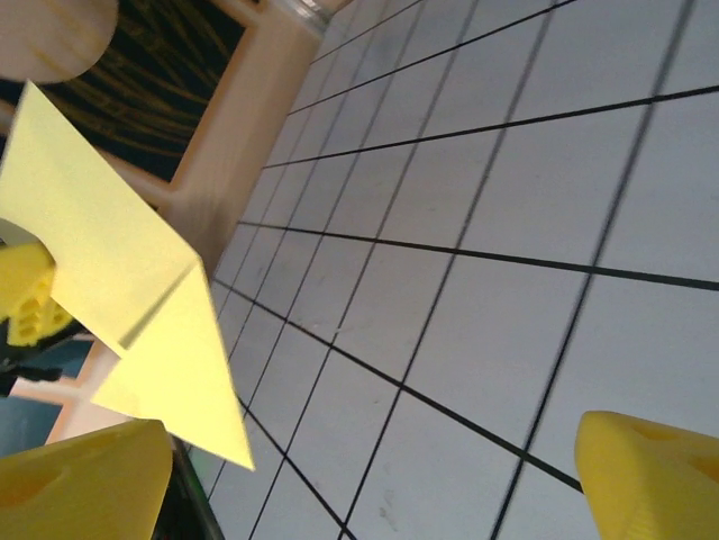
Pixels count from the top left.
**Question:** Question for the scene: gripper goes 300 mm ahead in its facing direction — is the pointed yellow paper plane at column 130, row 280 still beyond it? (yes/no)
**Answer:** no

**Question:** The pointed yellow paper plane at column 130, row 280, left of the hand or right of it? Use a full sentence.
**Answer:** Measured against the claw, the pointed yellow paper plane at column 130, row 280 lies left.

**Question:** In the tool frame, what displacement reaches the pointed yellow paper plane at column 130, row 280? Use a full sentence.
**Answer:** The hand-frame displacement from the fingertips to the pointed yellow paper plane at column 130, row 280 is 108 mm left, 21 mm down and 113 mm forward.

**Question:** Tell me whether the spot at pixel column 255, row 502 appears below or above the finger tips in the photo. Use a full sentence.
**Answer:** The spot at pixel column 255, row 502 appears below the finger tips in the photo.

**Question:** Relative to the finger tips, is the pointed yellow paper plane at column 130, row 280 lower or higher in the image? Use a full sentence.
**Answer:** The pointed yellow paper plane at column 130, row 280 is higher in the image.

